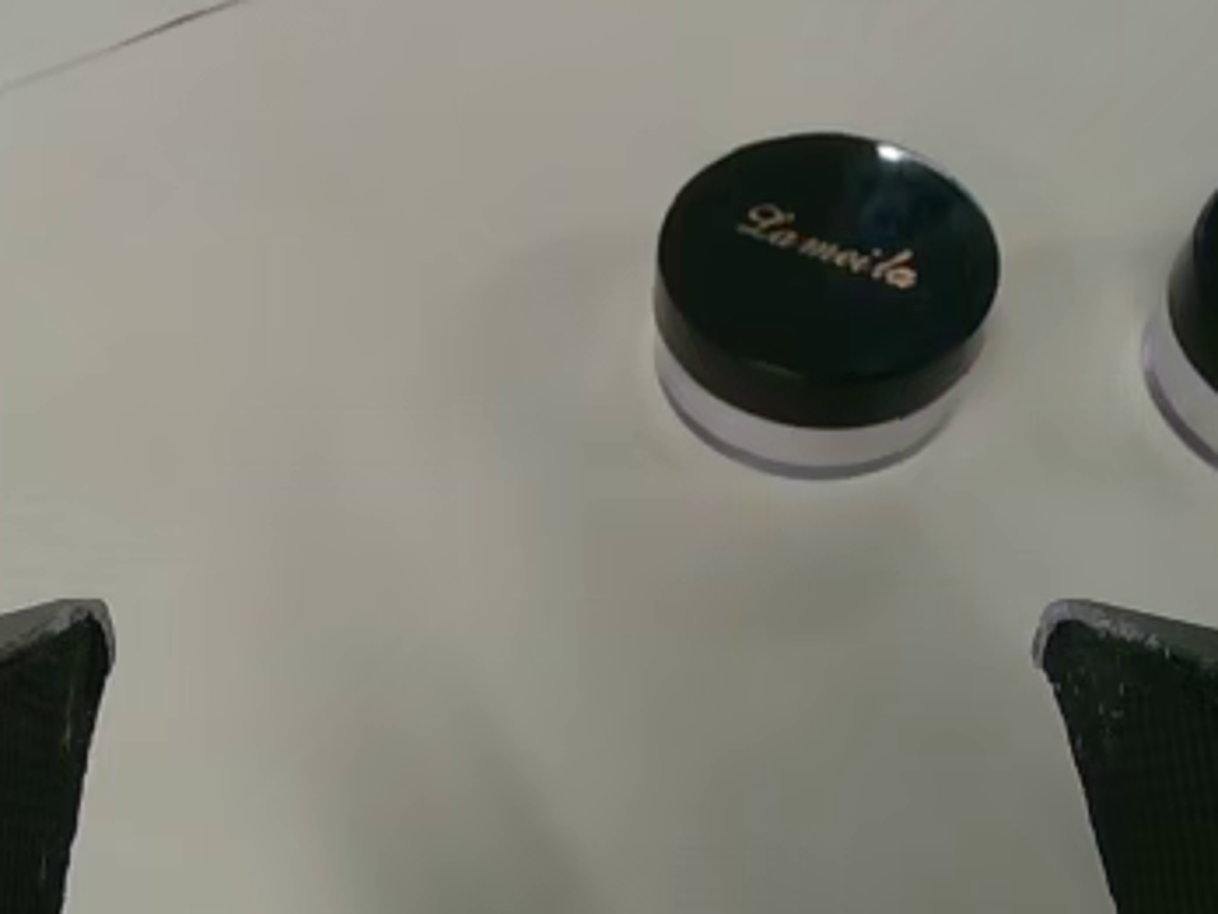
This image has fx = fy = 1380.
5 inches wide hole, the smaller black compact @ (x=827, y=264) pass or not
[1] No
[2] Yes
[2] Yes
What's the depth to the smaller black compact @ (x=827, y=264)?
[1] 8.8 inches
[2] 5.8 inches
[1] 8.8 inches
